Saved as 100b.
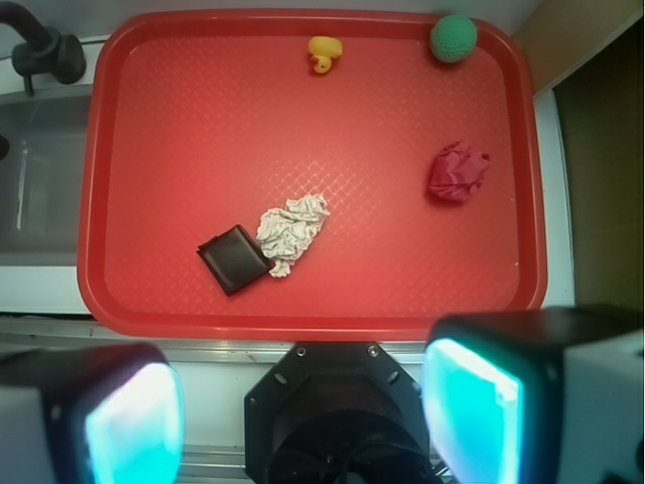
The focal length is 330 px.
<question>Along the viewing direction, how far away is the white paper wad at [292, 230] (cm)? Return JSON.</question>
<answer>{"value_cm": 27.0}</answer>
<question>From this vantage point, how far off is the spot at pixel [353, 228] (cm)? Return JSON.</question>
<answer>{"value_cm": 29.1}</answer>
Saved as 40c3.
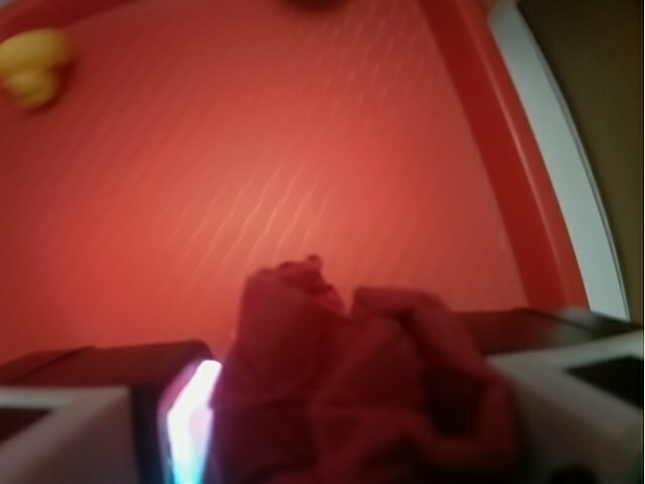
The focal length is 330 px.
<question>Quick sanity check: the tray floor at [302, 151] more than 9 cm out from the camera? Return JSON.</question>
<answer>{"value": true}</answer>
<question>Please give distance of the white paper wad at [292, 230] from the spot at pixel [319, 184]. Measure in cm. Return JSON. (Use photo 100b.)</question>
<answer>{"value_cm": 5.4}</answer>
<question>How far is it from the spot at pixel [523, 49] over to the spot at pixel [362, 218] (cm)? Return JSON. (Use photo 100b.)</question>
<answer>{"value_cm": 22.7}</answer>
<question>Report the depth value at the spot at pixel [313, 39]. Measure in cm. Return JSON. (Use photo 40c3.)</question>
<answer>{"value_cm": 14.8}</answer>
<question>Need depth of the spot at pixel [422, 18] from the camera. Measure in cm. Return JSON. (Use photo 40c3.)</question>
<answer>{"value_cm": 15.0}</answer>
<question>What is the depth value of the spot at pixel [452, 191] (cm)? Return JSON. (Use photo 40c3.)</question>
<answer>{"value_cm": 14.5}</answer>
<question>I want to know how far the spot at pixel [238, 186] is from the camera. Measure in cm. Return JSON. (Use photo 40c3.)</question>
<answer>{"value_cm": 14.2}</answer>
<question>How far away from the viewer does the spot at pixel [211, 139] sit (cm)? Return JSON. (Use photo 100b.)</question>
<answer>{"value_cm": 29.7}</answer>
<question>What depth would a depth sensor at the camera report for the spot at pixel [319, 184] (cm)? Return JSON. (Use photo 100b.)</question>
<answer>{"value_cm": 29.5}</answer>
